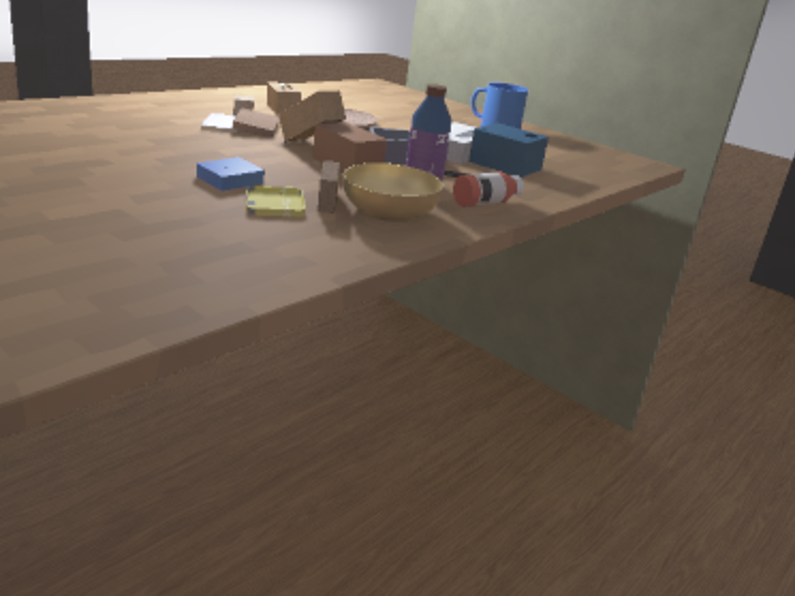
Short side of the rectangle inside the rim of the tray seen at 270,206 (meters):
0.072 m
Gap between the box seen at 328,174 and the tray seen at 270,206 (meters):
0.017 m
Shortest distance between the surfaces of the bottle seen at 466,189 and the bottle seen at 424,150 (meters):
0.038 m
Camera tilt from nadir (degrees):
62 degrees
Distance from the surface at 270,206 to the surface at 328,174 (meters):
0.088 m
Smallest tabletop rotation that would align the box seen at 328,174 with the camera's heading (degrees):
6 degrees
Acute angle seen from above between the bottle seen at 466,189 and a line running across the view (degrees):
32 degrees
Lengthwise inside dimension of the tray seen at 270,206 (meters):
0.083 m
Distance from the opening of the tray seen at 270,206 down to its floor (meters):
0.008 m
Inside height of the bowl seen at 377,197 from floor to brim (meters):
0.043 m
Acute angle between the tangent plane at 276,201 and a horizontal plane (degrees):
1 degree
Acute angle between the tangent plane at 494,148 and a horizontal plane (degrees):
89 degrees
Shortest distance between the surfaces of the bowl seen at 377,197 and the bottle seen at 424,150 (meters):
0.043 m
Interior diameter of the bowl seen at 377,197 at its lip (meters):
0.133 m
